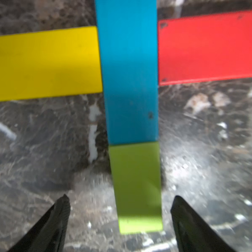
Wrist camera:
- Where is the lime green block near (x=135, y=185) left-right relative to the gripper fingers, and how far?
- Right: 1 cm.
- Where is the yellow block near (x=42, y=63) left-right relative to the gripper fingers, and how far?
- Left: 4 cm.
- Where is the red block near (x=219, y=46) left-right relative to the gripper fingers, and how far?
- Right: 5 cm.
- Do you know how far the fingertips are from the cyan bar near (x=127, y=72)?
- 8 cm.
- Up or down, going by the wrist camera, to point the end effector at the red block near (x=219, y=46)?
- Up.
